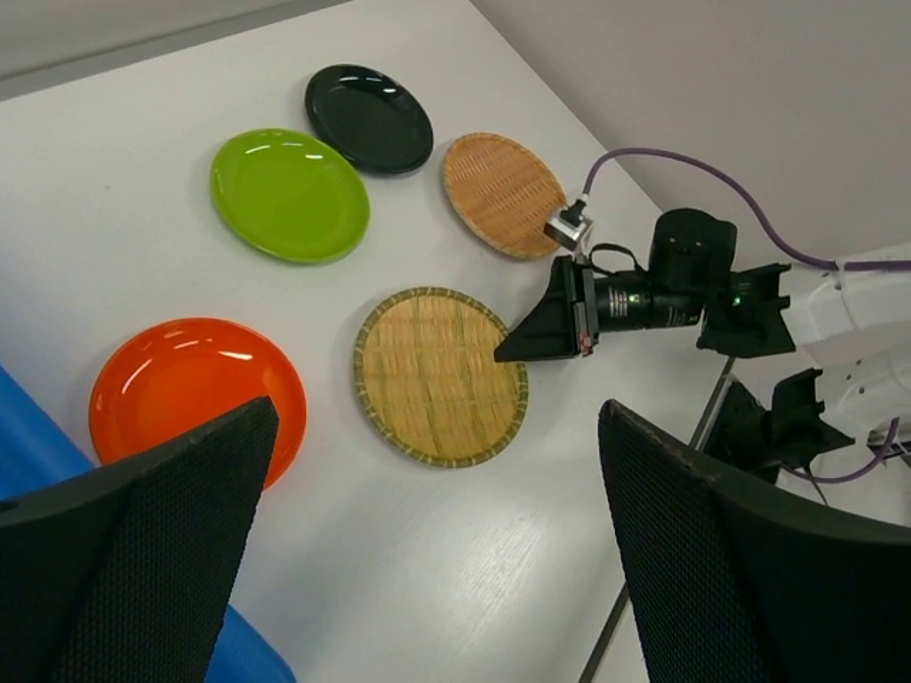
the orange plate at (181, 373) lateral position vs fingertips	Left 206 millimetres
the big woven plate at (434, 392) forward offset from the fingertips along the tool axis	217 millimetres
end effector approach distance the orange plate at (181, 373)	172 millimetres
